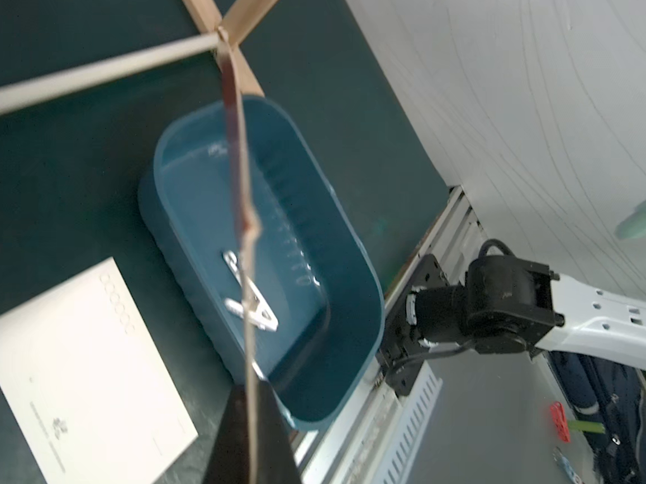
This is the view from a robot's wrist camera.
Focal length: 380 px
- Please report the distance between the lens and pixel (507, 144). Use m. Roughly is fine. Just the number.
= 0.68
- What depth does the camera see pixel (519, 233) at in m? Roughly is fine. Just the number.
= 0.74
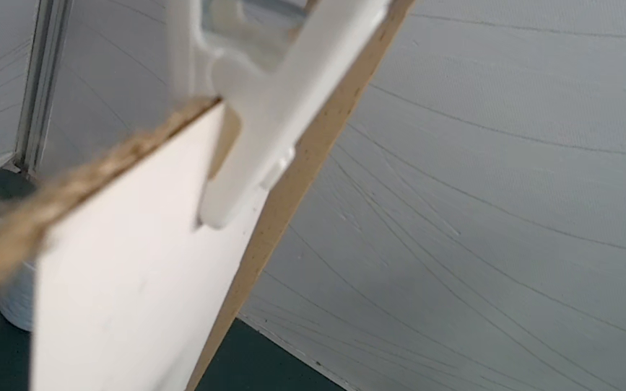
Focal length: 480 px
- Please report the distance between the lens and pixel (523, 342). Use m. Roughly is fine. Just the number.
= 0.66
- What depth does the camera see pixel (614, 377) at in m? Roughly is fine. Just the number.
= 0.65
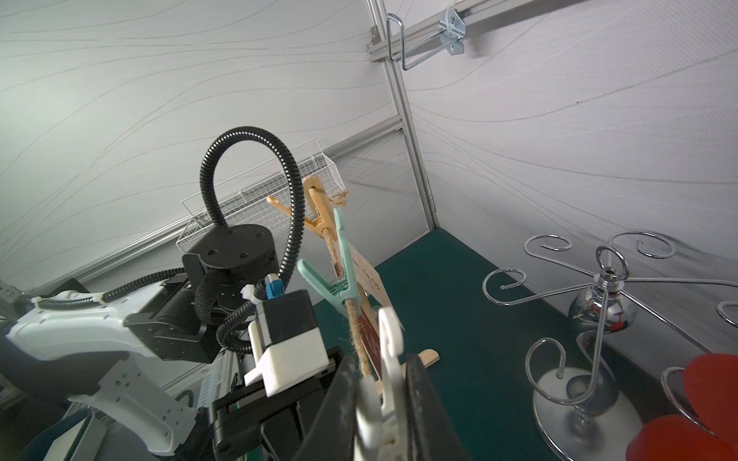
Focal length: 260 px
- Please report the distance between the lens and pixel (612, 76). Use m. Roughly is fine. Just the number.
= 0.31
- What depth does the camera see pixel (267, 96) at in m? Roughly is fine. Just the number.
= 0.63
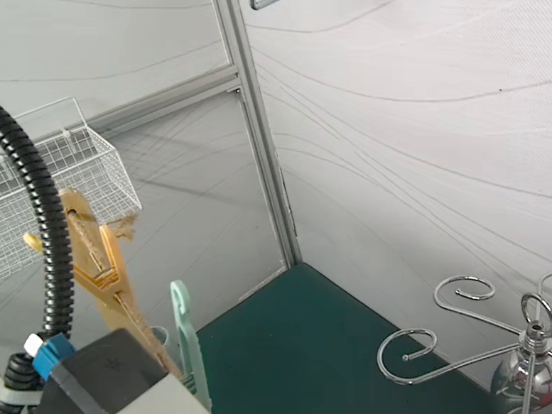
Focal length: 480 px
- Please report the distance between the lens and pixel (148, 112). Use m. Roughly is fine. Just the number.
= 0.78
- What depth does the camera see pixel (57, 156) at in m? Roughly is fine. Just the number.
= 0.72
